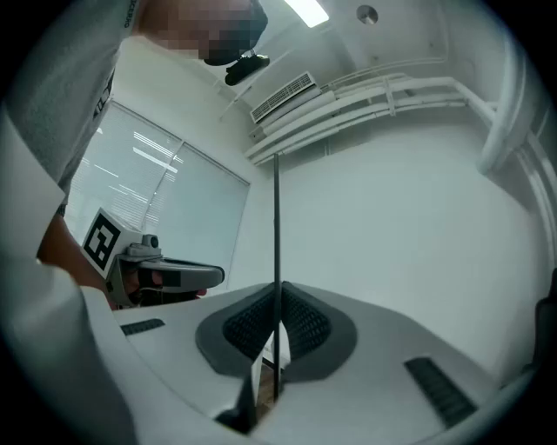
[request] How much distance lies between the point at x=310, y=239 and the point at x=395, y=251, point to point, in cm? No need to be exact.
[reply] 73 cm
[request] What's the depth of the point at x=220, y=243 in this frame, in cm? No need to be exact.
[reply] 143 cm
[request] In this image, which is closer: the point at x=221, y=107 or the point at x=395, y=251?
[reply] The point at x=395, y=251
